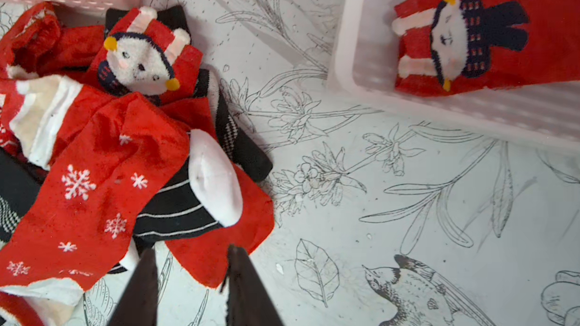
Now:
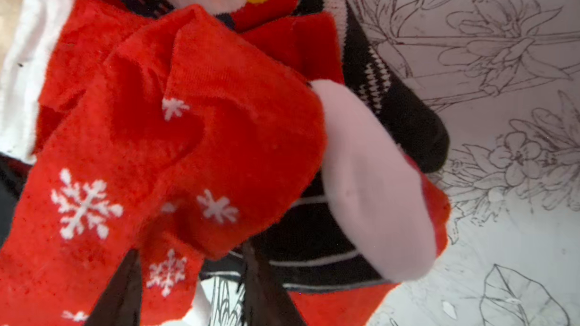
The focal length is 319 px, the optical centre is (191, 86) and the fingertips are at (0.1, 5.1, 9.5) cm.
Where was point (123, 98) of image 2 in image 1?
[101, 133]
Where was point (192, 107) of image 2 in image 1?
[133, 139]
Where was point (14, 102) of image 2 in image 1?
[44, 134]
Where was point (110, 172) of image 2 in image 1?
[92, 166]
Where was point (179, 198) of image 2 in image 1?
[123, 178]
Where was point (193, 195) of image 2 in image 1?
[129, 176]
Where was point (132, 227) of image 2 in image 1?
[100, 192]
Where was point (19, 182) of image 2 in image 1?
[41, 177]
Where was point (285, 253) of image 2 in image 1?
[173, 209]
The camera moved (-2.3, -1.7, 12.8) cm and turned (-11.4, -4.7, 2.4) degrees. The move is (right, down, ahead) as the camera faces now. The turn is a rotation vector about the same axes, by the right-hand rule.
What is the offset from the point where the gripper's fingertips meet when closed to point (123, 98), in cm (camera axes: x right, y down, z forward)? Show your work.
Match in image 1: (101, 133)
Lens distortion: small, but non-square pixels can throw off triangulation
Depth by eye ≈ 10.9 cm
Right of the camera = (x - centre x) · depth / focal length = (123 - 191) · 10.9 / 319 = -2.3 cm
Down from the camera = (y - centre y) · depth / focal length = (98 - 86) · 10.9 / 319 = 0.4 cm
From the fingertips = (right, down, depth) - fingertips = (-2.3, 0.4, 10.9) - (0.1, 5.1, 9.5) = (-2.4, -4.7, 1.4) cm
Between the fingers? no
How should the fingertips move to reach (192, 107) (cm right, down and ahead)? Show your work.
Match in image 1: (133, 139)
Lens distortion: small
With the camera's turn undone = (133, 139) rotated by (11.4, 4.7, -2.4) degrees = (161, 77)
Shift in x = 161 - 192 = -31 px
Pixels from centre = 161 - 191 = -30 px
Depth = (focal length · move right - pixels from centre · move ahead) / shift = (319 · (-2.3) - (-30) · 12.8) / (-31) = (-733.7 - (-384)) / (-31) = -349.7 / (-31) = 11.3 cm
Right of the camera = (x - centre x) · depth / focal length = (192 - 191) · 11.3 / 319 = 0.0 cm
Down from the camera = (y - centre y) · depth / focal length = (107 - 86) · 11.3 / 319 = 0.7 cm
From the fingertips = (right, down, depth) - fingertips = (0.0, 0.7, 11.3) - (0.1, 5.1, 9.5) = (-0.1, -4.4, 1.8) cm
Between the fingers? no
